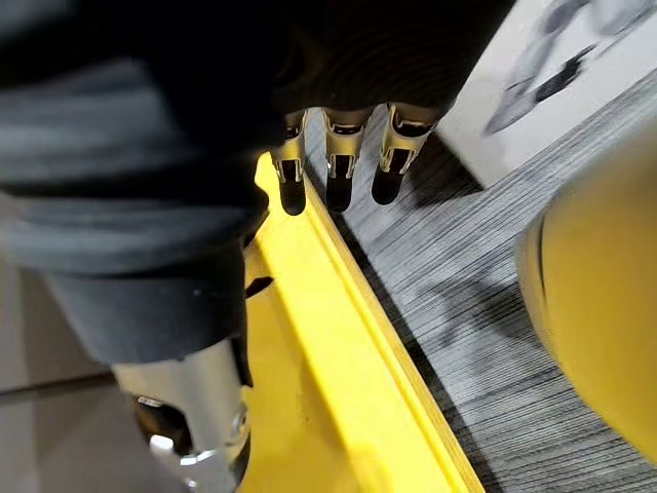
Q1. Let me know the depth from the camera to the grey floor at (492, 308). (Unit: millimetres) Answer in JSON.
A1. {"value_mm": 531}

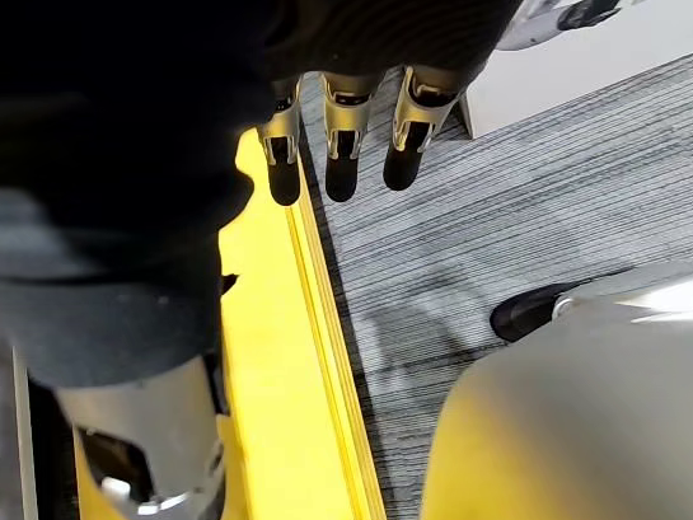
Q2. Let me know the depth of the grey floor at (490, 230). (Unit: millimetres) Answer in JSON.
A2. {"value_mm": 596}

